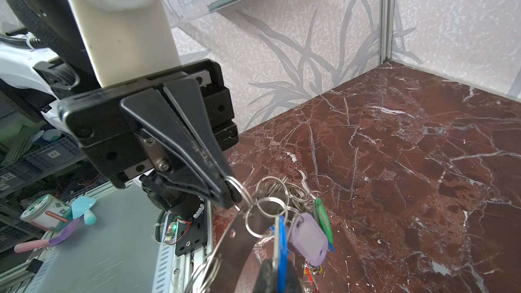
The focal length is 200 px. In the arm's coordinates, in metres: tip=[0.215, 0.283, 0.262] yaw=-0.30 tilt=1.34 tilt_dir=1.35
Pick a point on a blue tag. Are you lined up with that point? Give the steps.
Blue tag: at (282, 242)
Going straight down, the gripper lands: below the image
Gap right in the image ≈ 0.008 m
Gap up in the image ≈ 0.005 m
Image right, in the arm's axes = (cos(yaw), sin(yaw)) = (cos(-0.30), sin(-0.30)) = (0.955, -0.296)
Image up, in the arm's axes = (-sin(yaw), cos(yaw)) = (0.296, 0.955)
Move = gap right * image right + gap up * image up = 0.008 * (0.955, -0.296) + 0.005 * (0.296, 0.955) = (0.009, 0.002) m
New position = tip + move = (0.215, 0.283) + (0.009, 0.002) = (0.224, 0.285) m
Distance to move = sqrt(0.009^2 + 0.002^2) = 0.009 m
Lined up (within 0.02 m)? 0.009 < 0.02, so yes
